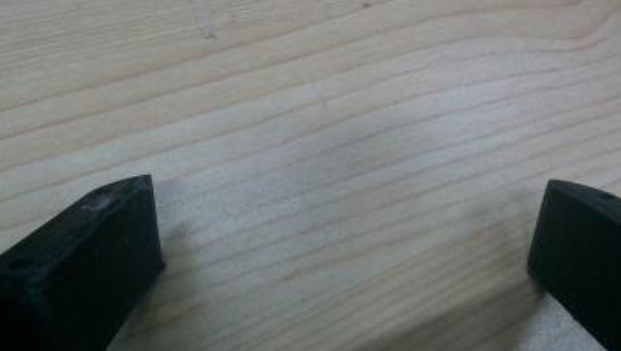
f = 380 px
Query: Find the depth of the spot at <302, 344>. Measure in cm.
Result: Roughly 8.8 cm.
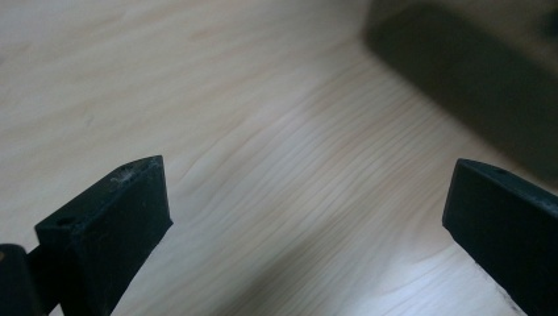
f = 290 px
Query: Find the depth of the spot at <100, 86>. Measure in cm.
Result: Roughly 20.7 cm.
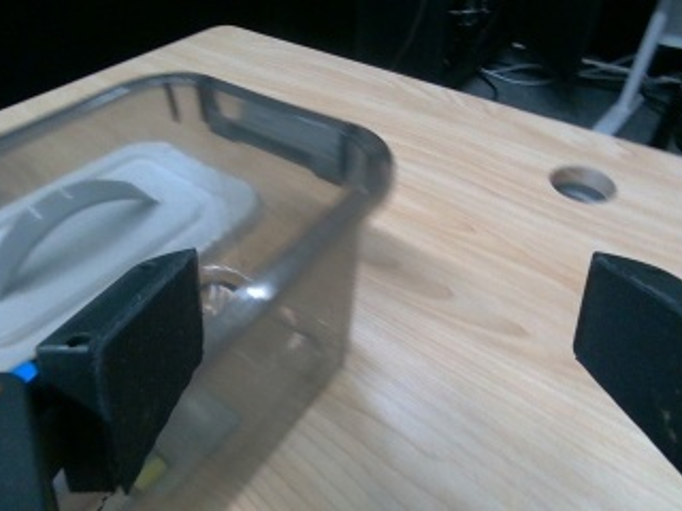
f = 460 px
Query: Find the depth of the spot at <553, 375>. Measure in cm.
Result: Roughly 25.2 cm.
